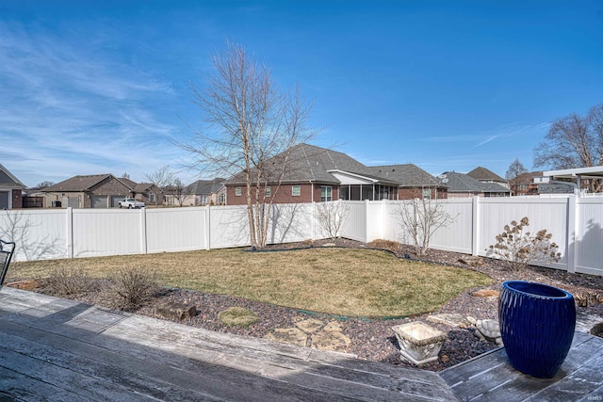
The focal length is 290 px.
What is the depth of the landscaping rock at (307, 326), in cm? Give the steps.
Edge pixels: (295, 326), (323, 324)
Real size ≈ 34.7 cm
Size in pixels = √((323 - 295)² + (326 - 324)²) = 28 px
Distance from the camera = focal length · real size / size in pixels = 290 · 34.7 / 28 = 359.4 cm
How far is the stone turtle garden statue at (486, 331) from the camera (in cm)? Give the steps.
Edge pixels: (475, 328), (499, 328)
Real size ≈ 25.2 cm
Size in pixels = 499 - 475 = 24 px
Distance from the camera = focal length · real size / size in pixels = 290 · 25.2 / 24 = 304.5 cm
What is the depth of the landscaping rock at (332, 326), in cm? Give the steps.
Edge pixels: (323, 329), (342, 328)
Real size ≈ 23.8 cm
Size in pixels = √((342 - 323)² + (329 - 328)²) = 19 px
Distance from the camera = focal length · real size / size in pixels = 290 · 23.8 / 19 = 363.3 cm
